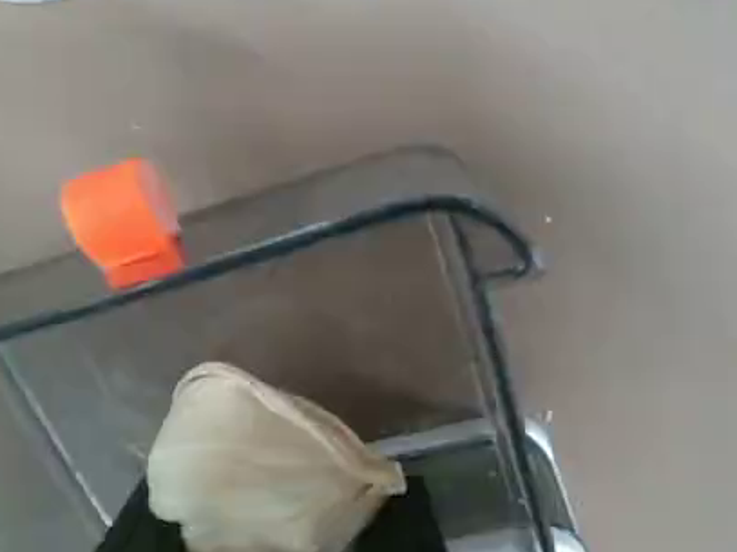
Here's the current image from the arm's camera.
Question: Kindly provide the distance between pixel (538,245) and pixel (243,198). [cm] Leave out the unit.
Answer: 8.6

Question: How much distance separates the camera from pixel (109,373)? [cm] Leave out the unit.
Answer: 22.6

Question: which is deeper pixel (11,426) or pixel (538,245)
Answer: pixel (11,426)

